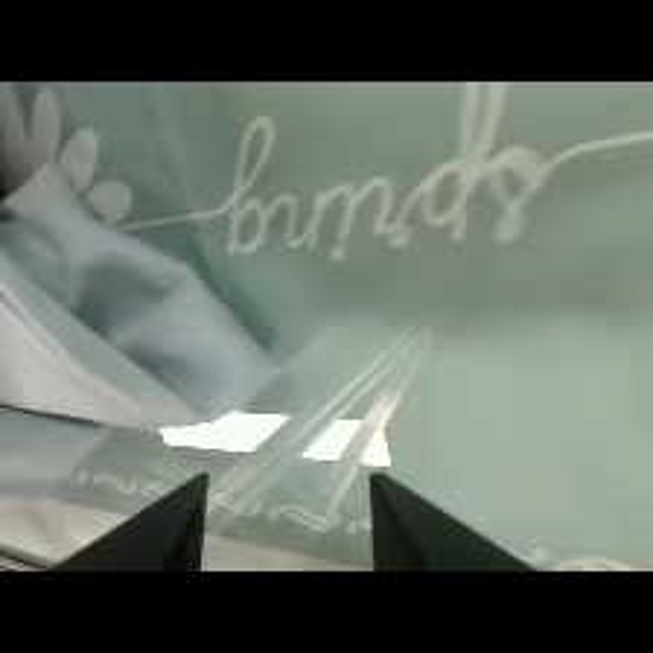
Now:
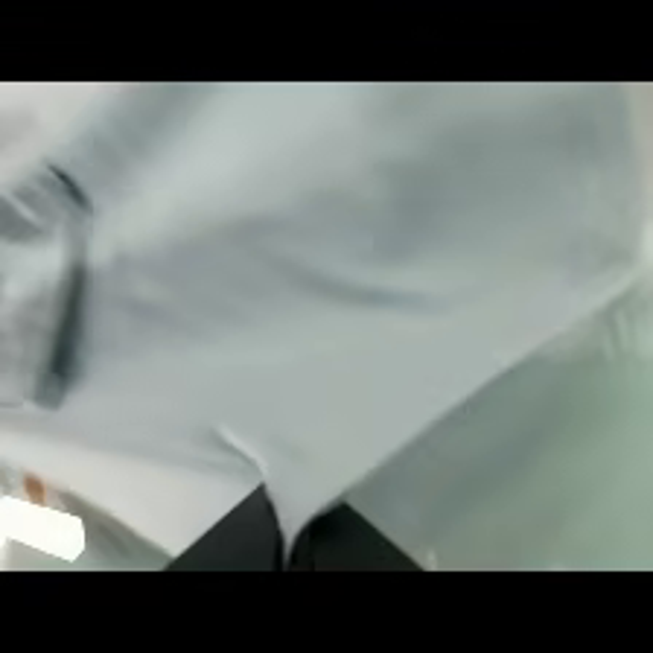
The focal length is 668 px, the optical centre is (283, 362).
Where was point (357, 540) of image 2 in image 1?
on the gripper
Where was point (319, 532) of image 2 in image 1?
on the gripper
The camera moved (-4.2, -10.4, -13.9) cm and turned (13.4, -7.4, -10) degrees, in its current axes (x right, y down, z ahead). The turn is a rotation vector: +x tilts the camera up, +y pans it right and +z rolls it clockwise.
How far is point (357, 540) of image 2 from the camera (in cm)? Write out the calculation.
Match in image 1: it moves with the camera, so can't triangulate
Depth by eye ≈ 14.4 cm
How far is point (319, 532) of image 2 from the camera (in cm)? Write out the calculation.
Match in image 1: it moves with the camera, so can't triangulate
Depth by eye ≈ 15.2 cm
